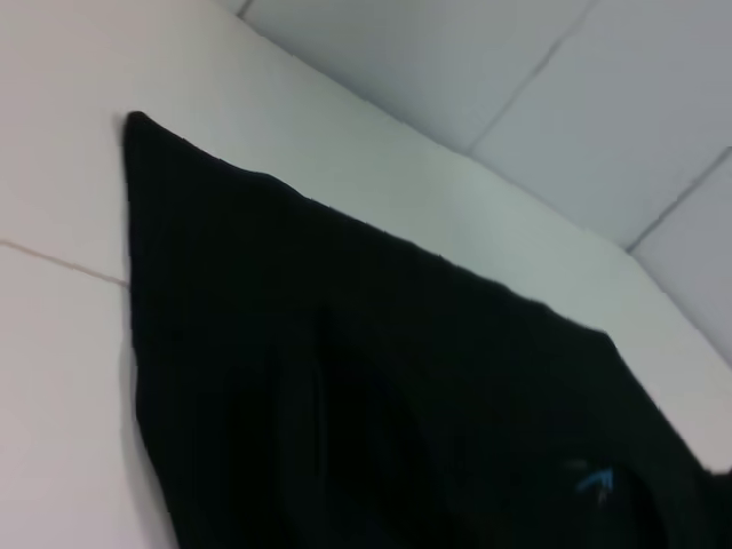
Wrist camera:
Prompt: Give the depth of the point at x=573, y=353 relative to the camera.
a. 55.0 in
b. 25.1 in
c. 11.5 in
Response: b

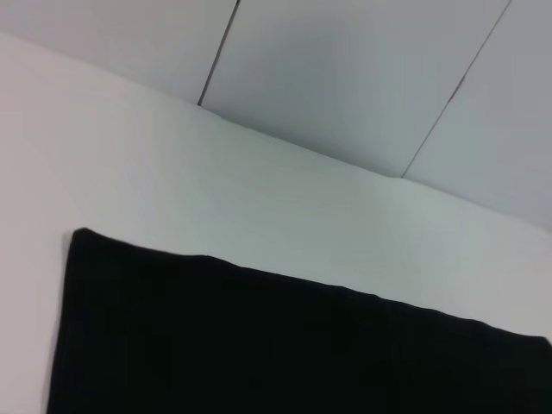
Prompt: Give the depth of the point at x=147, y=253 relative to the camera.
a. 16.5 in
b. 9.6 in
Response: a

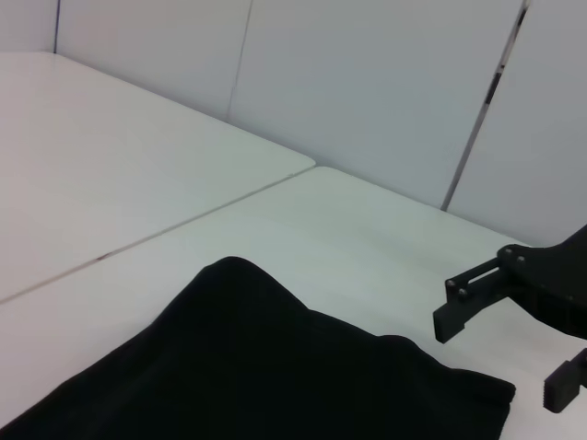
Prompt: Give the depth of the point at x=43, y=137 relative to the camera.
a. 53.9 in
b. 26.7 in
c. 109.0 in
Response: b

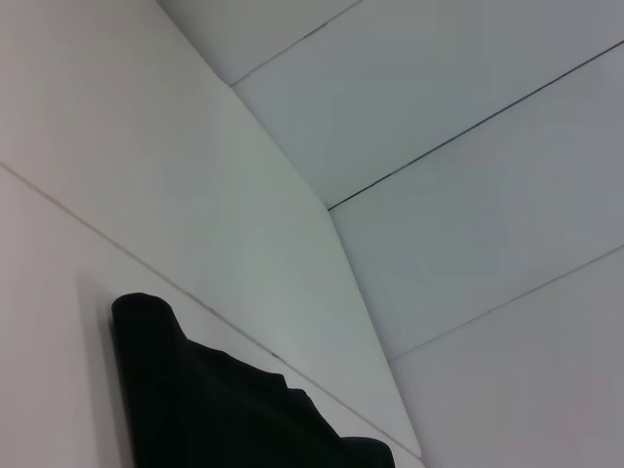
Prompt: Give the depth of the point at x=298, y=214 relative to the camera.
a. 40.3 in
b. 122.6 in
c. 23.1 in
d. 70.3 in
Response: a

